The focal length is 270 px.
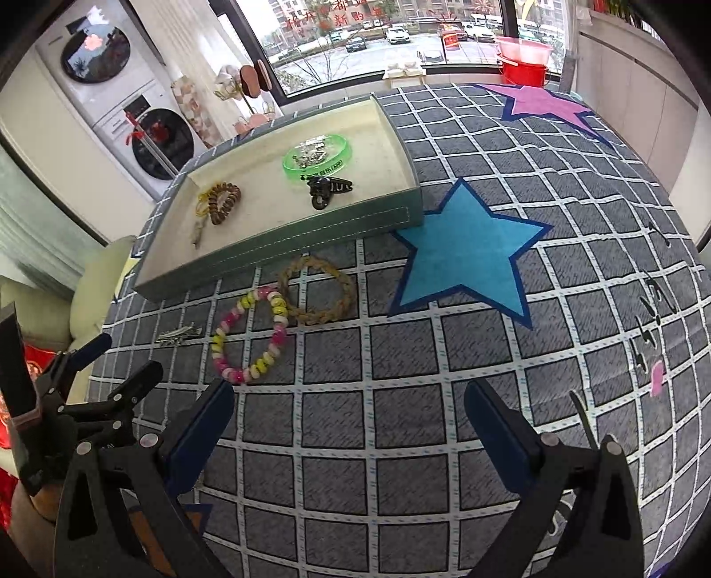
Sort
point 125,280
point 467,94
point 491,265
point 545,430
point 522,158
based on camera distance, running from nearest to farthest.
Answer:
point 545,430 < point 491,265 < point 522,158 < point 467,94 < point 125,280

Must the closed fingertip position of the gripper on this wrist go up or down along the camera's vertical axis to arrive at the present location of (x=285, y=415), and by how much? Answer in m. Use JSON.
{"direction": "down", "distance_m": 0.032}

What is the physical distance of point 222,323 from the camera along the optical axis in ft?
0.63

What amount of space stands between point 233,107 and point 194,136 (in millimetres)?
335

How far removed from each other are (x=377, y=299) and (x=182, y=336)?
172mm

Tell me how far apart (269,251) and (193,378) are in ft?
0.39

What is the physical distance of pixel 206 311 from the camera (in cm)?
21.5

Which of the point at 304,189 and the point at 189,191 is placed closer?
the point at 304,189

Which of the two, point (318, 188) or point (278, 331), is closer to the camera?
point (278, 331)

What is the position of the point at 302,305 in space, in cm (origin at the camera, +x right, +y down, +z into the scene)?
(-3.1, 0.1, 18.7)

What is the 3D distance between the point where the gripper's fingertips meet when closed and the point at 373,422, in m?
0.03

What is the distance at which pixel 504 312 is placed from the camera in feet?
0.47

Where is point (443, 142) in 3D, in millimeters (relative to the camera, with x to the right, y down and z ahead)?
(97, -165, 232)

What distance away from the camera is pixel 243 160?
12.43 inches

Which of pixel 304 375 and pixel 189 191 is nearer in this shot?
pixel 304 375

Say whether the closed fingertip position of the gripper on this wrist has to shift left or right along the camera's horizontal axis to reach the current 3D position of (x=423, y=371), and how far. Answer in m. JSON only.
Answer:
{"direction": "right", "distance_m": 0.040}

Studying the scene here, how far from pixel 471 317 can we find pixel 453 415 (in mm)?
57

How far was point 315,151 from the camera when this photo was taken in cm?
26.5

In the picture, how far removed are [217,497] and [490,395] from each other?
18.0 cm

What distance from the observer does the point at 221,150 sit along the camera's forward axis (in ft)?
1.31

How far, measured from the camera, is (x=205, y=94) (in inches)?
48.76

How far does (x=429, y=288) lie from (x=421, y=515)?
0.436ft

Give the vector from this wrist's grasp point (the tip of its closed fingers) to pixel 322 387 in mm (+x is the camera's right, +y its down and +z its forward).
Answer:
(-16, 13, 26)

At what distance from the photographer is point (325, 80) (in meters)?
1.49

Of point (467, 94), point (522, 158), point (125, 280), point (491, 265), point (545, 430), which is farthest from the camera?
point (125, 280)

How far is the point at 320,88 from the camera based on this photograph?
150.0 cm

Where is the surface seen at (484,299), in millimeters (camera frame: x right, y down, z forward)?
(82, -2, 151)
